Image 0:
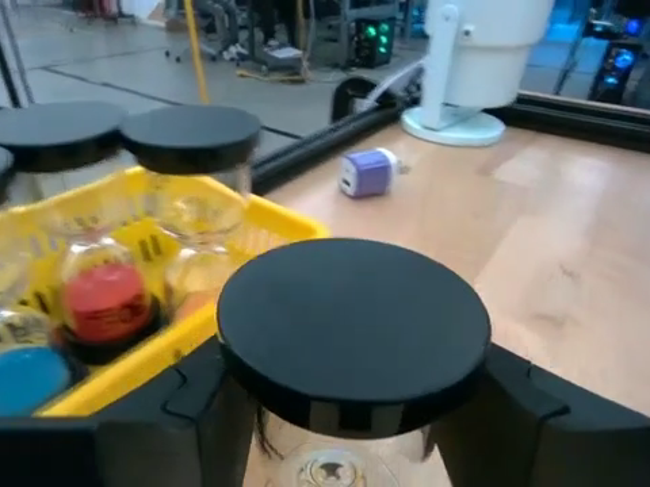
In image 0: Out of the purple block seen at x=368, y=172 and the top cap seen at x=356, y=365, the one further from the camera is the purple block.
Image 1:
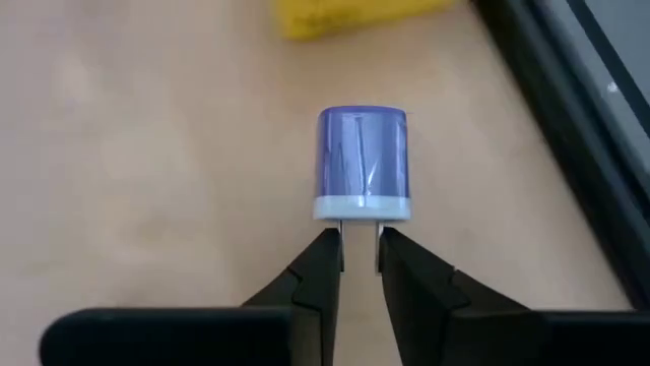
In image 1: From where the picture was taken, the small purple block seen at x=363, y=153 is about 100 millimeters away.
